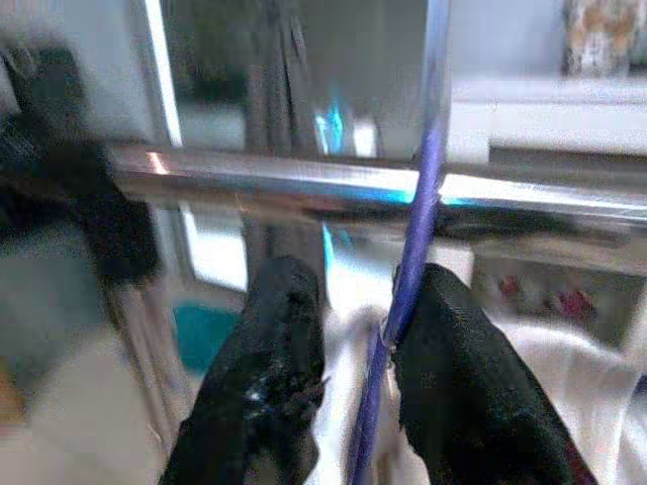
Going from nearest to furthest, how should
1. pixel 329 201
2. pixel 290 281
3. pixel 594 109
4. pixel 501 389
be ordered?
pixel 501 389, pixel 290 281, pixel 329 201, pixel 594 109

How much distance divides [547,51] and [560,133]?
13.69 inches

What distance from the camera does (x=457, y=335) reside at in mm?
67

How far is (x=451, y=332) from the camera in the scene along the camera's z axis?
0.07m

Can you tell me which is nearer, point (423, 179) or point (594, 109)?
point (423, 179)

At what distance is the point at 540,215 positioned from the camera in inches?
4.11

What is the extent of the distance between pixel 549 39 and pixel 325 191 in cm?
90.5

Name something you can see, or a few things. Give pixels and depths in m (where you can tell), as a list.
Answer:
- thin purple plastic hanger (410, 263)
- shiny metal rail (335, 183): 0.119 m

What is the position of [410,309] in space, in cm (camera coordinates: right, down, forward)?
(1.7, 1.4, 7.9)

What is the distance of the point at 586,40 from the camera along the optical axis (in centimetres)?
75.2

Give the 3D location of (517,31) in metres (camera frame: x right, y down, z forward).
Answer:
(0.394, -0.421, 0.833)

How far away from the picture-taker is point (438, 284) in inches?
3.07

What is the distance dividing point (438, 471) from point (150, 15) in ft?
4.06

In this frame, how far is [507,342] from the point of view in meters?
0.07

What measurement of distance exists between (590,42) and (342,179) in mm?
866

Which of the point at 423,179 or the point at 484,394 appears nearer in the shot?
the point at 484,394

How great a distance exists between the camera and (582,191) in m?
0.10

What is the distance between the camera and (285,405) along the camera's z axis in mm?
64
